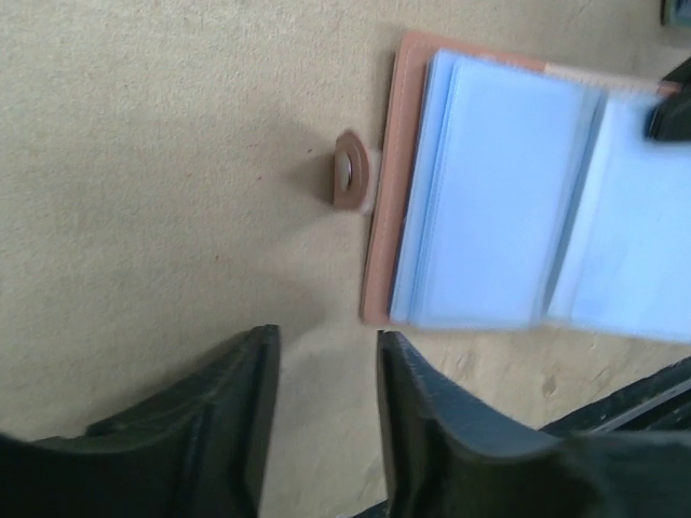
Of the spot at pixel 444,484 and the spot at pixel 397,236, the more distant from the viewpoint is the spot at pixel 397,236.
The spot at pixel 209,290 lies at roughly 14.1 centimetres from the camera.
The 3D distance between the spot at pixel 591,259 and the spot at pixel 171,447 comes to 17.4 centimetres.
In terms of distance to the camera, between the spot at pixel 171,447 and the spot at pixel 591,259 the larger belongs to the spot at pixel 591,259.
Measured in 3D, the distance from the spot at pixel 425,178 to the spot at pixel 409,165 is 0.9 centimetres.
